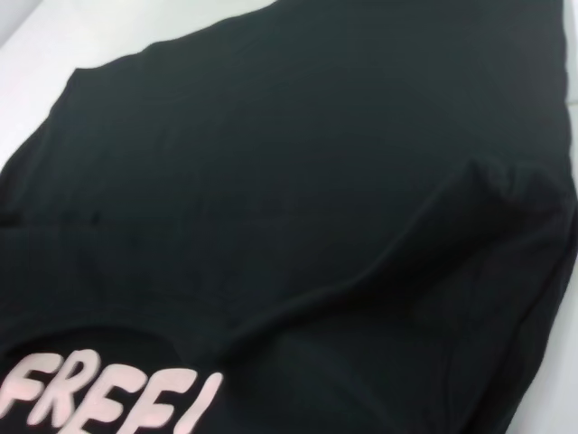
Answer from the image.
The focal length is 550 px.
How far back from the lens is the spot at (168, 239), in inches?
Close to 15.0 in.
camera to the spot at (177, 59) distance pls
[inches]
The spot at (177, 59) sits about 22.4 in away.
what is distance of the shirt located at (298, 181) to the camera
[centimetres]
The shirt located at (298, 181) sits about 36.1 cm away.
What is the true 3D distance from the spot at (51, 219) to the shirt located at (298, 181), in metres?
Roughly 0.236 m.
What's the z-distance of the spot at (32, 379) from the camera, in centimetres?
I'd estimate 35.0 cm.
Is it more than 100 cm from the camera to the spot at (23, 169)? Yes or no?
no
